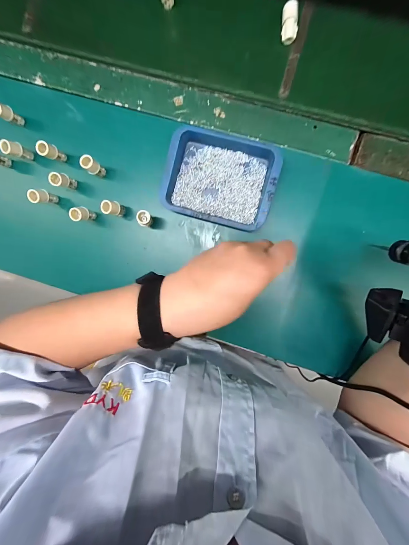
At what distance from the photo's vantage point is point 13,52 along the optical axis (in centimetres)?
34.6

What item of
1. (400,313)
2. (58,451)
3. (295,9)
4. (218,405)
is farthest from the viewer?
(295,9)

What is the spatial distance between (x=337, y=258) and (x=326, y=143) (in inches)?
6.58

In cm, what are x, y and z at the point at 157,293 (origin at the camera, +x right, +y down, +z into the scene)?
(-4.4, 2.0, 21.0)

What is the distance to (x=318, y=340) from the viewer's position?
0.354 metres

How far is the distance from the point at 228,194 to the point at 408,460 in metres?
0.375

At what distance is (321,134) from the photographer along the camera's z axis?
0.319 metres

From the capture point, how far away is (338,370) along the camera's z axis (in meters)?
0.341

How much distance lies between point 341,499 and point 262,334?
0.218 meters

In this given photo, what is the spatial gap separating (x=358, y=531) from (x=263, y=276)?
0.202 meters

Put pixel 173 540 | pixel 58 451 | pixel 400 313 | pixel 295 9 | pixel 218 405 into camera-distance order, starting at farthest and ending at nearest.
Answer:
1. pixel 295 9
2. pixel 400 313
3. pixel 218 405
4. pixel 58 451
5. pixel 173 540

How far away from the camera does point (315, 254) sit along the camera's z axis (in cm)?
34.9

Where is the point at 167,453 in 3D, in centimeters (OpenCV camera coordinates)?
(-2.7, 13.3, 16.3)

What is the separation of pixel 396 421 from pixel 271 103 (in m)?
0.466

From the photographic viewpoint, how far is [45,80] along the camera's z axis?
0.343 meters

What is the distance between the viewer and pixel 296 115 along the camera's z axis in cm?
32.4

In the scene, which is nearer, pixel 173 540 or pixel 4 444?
pixel 173 540

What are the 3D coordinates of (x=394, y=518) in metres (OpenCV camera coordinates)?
(0.158, 0.205, 0.186)

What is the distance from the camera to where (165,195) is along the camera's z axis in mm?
325

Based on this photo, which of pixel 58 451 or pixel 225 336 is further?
pixel 225 336

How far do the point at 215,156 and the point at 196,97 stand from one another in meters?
0.092

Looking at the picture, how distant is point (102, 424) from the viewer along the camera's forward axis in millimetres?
172

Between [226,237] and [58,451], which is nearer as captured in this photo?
[58,451]
